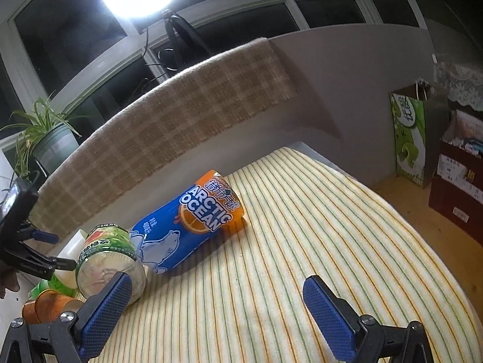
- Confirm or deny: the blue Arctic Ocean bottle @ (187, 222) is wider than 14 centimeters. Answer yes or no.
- No
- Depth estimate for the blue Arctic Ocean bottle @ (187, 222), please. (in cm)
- About 21.1 centimeters
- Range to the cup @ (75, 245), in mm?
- About 299 millimeters
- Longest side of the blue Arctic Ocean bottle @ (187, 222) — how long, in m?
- About 0.121 meters
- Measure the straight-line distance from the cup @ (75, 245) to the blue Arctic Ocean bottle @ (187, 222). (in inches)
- About 9.5 inches
